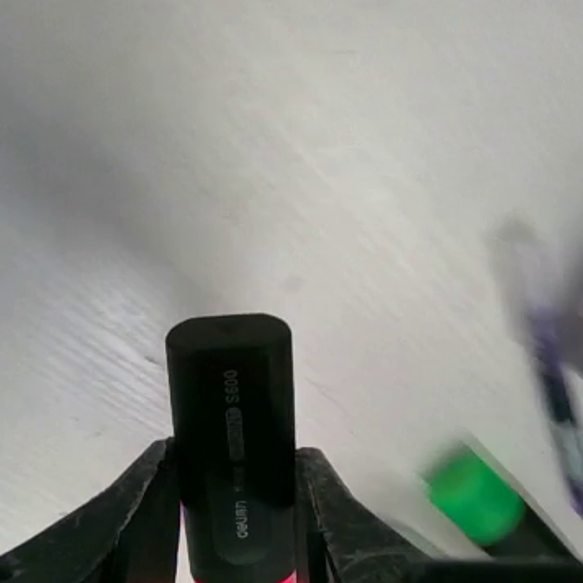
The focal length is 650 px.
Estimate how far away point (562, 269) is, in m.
0.25
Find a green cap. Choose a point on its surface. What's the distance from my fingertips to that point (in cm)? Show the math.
Where the fingertips would meet: pixel (239, 460), depth ≈ 14.9 cm
Green cap: pixel (469, 492), depth ≈ 26.9 cm
Forward = object depth − fingertip depth = 26.9 − 14.9 = 12.0 cm
Right of the fingertips ≈ 9.2 cm
Down from the fingertips ≈ 2.7 cm
Total distance = √(forward² + right² + down²) = √(12.0² + 9.2² + 2.7²) = 15.4 cm
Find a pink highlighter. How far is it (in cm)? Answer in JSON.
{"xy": [230, 361], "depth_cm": 13.4}
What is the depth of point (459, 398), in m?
0.27
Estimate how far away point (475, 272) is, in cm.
24.4
